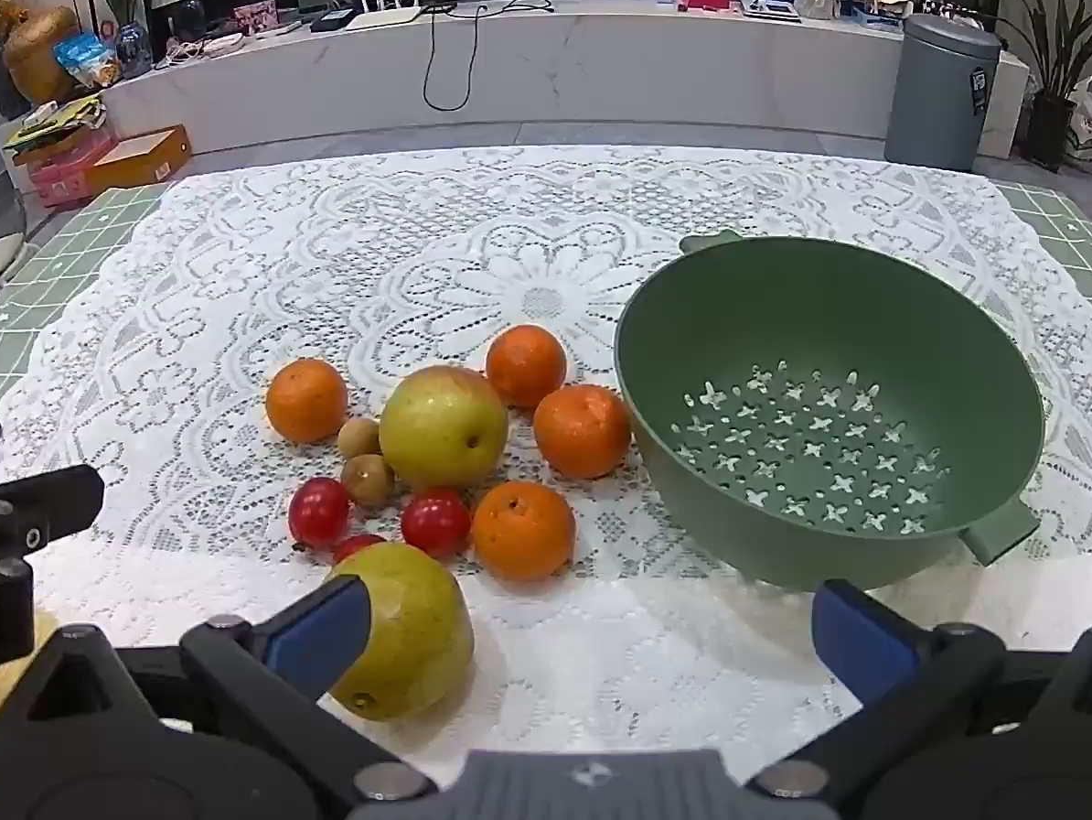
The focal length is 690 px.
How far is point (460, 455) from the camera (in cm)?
30.6
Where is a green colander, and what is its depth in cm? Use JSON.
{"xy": [829, 413], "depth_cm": 37.1}
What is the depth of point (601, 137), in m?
1.637
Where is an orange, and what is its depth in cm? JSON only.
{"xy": [519, 521], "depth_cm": 28.5}
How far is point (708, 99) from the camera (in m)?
1.645
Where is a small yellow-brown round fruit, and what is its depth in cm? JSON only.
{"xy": [367, 480], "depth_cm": 31.8}
